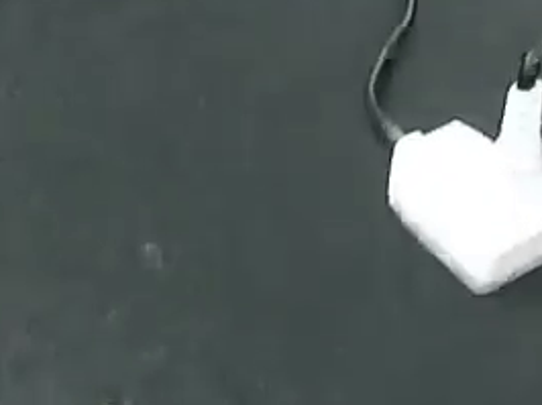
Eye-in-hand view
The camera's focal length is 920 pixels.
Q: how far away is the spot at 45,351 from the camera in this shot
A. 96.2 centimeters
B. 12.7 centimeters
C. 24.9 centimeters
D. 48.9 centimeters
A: C
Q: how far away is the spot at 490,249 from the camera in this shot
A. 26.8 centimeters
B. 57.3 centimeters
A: A
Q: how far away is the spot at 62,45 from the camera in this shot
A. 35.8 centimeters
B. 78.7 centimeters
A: A
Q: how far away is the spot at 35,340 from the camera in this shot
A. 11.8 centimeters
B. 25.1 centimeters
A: B
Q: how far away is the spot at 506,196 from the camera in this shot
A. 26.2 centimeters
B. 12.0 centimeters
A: A
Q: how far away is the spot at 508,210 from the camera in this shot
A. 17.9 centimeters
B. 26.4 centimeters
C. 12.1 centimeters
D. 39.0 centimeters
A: B
